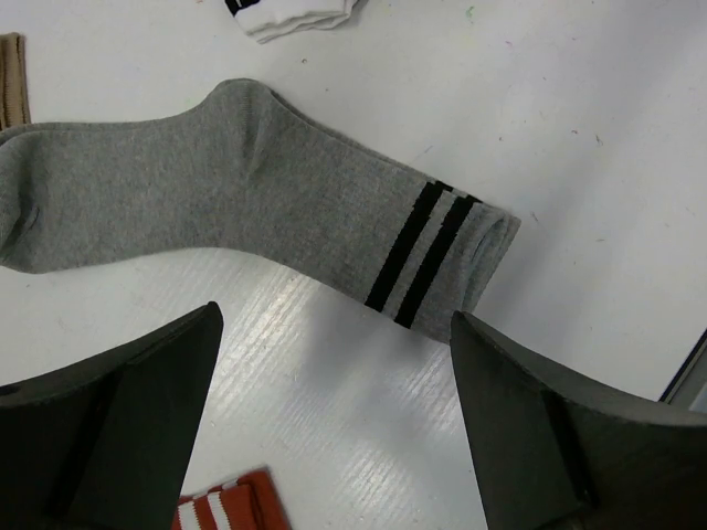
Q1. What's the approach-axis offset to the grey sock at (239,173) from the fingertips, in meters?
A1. 0.119m along the approach axis.

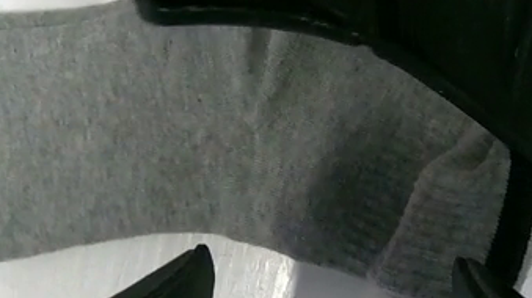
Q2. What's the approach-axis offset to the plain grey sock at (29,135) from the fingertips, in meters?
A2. 0.069m along the approach axis.

